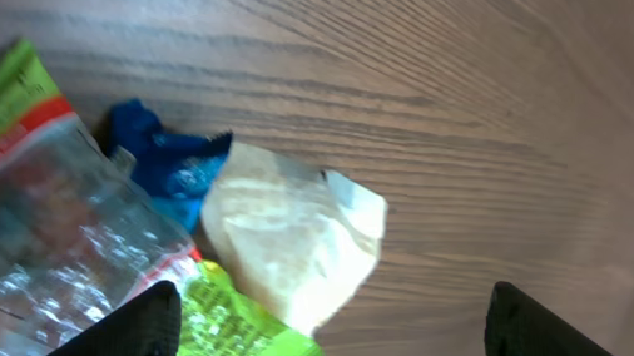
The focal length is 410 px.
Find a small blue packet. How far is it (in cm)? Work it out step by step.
Pixel: (172, 163)
Edge pixels: (111, 137), (210, 182)
Size in the image = sqrt((210 - 111)^2 + (182 - 137)^2) = 109 px
Real size ≈ 4.8 cm
Distance from the camera = focal length * real size / size in the image = 410 * 4.8 / 109 = 18.1 cm
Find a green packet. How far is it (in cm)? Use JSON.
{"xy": [242, 349], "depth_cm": 17.0}
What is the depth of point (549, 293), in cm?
53.5
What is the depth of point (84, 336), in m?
0.067
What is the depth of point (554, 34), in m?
0.363
